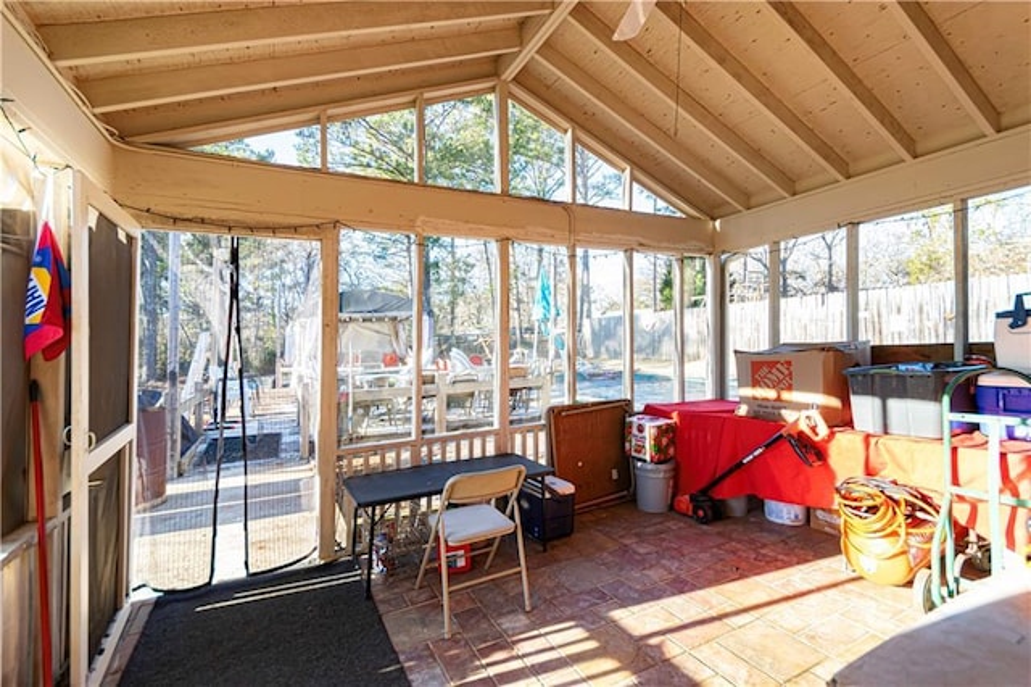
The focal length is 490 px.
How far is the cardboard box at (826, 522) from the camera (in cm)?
381.1
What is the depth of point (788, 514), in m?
3.977
